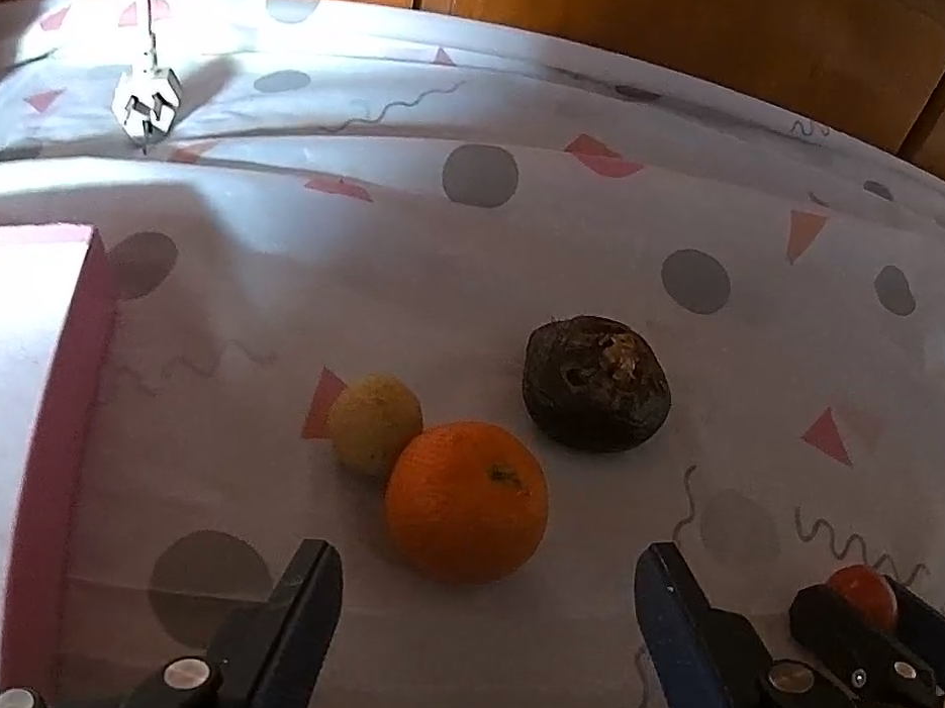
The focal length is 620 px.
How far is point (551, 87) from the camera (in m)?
0.32
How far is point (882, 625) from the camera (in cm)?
14.9
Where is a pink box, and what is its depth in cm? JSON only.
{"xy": [78, 392], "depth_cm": 14.2}
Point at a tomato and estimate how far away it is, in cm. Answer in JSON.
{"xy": [863, 594], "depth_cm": 15.6}
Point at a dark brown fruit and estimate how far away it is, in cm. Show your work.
Position in the image: (595, 382)
Edge pixels: (596, 316), (596, 452)
Size in pixels = 452 - 316 = 136 px
Physical size ≈ 4.2 cm
Depth = focal length × physical size / size in pixels = 620 × 4.2 / 136 = 19.1 cm
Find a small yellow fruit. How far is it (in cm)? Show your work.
Position in the image: (376, 422)
Edge pixels: (342, 463), (401, 384)
Size in pixels = √((401 - 342)² + (463 - 384)²) = 99 px
Physical size ≈ 2.6 cm
Depth = focal length × physical size / size in pixels = 620 × 2.6 / 99 = 16.3 cm
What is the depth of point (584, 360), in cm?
18.2
